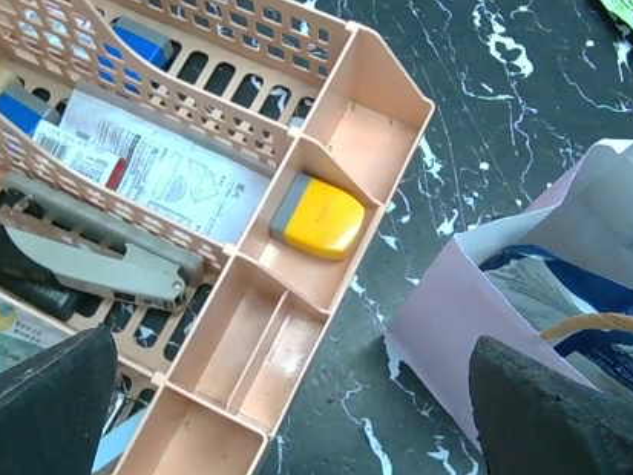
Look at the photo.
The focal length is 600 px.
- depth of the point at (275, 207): 37.3 centimeters
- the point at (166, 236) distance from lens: 37.8 centimeters
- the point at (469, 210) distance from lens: 43.6 centimeters
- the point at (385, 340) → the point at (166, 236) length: 16.1 centimeters
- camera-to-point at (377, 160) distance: 44.3 centimeters
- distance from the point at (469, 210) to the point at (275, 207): 14.9 centimeters
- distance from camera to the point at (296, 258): 39.6 centimeters
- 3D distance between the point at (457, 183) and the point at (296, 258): 13.5 centimeters
